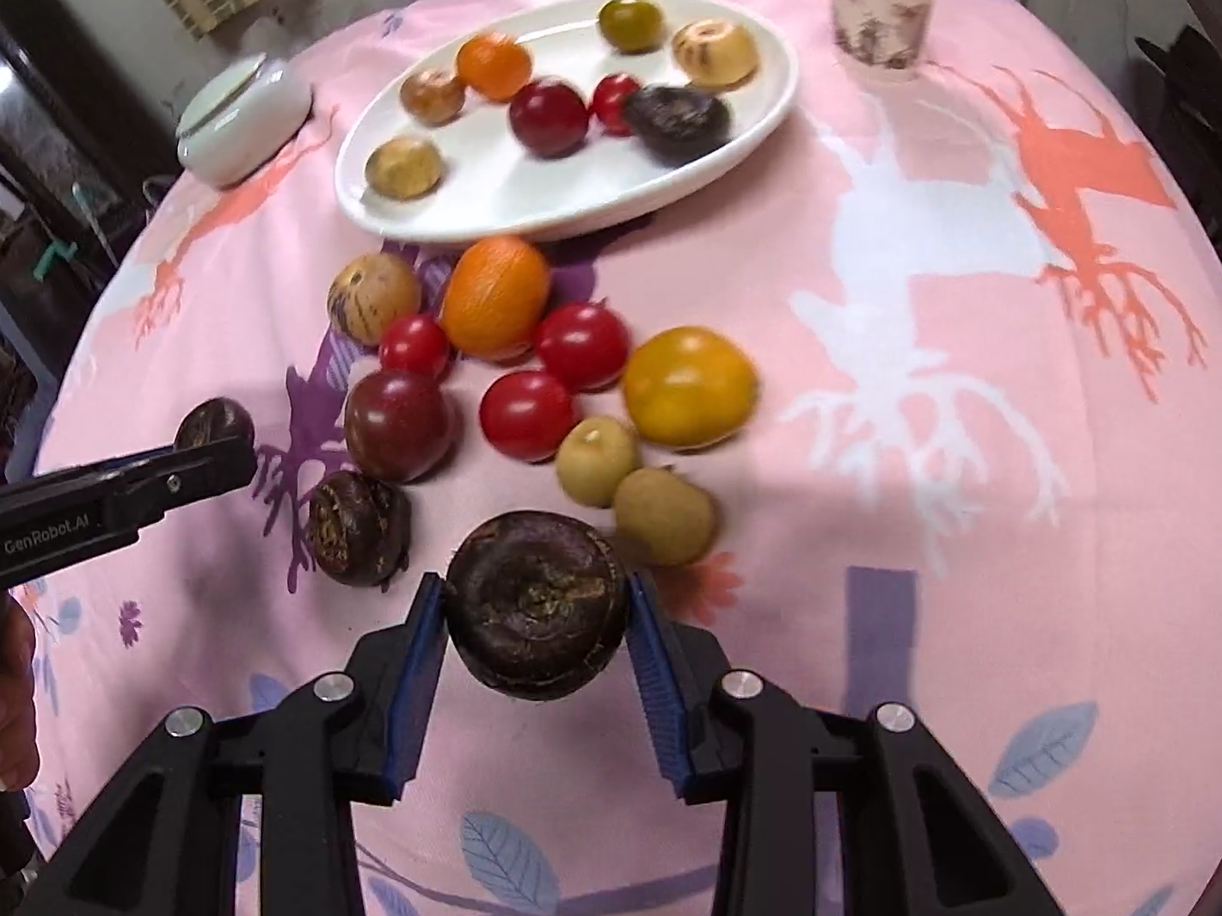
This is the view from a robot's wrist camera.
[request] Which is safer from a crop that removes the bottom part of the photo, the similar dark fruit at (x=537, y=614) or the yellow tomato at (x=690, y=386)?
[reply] The yellow tomato
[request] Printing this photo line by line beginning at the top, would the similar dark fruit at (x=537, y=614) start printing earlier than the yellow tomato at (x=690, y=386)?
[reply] No
